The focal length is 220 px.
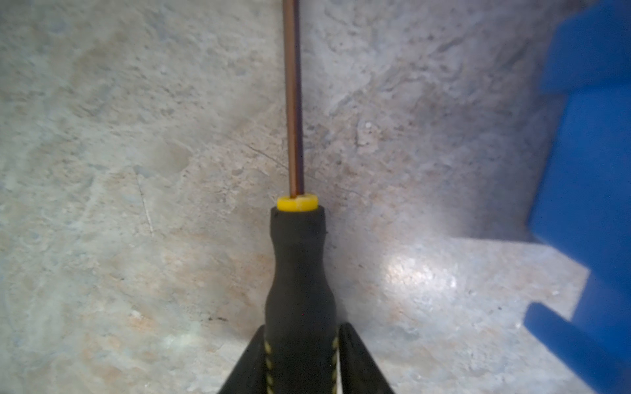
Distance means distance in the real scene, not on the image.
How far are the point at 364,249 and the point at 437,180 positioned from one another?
0.108ft

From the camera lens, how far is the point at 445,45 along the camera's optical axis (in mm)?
62

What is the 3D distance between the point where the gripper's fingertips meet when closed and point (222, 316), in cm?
3.8

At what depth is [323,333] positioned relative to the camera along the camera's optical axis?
7.0 cm

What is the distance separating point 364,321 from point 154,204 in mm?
93

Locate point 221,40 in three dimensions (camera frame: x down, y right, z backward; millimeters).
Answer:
(-45, -27, -67)

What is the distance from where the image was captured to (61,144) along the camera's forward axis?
80mm

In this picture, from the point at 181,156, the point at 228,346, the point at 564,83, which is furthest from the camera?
the point at 228,346

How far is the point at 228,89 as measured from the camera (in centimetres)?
7.0

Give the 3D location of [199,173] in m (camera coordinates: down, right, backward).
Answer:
(-0.009, -0.040, -0.079)

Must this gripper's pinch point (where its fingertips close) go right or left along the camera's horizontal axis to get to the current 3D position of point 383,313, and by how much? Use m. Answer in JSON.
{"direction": "right", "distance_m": 0.029}

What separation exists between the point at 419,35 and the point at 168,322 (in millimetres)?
139

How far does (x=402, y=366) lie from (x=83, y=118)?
153 millimetres

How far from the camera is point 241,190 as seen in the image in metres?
0.079

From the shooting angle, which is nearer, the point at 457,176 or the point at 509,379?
the point at 457,176

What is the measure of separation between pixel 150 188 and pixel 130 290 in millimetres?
47

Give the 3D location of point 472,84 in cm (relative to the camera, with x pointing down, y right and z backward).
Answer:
(-3.1, 4.7, -6.4)

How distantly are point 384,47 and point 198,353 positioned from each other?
0.137 metres

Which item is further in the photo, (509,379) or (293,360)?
(509,379)

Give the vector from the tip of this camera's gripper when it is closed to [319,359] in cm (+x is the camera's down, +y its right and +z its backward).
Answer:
(-0.3, 0.3, 2.5)

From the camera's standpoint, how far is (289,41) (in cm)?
6.3

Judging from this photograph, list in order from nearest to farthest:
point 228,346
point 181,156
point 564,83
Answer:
point 564,83, point 181,156, point 228,346

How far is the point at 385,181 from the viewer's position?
74 millimetres

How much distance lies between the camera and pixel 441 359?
0.302 ft

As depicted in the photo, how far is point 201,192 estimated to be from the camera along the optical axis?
3.18 inches

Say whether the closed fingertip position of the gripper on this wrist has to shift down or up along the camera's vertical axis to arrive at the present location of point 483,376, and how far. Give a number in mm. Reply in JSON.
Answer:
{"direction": "down", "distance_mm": 19}
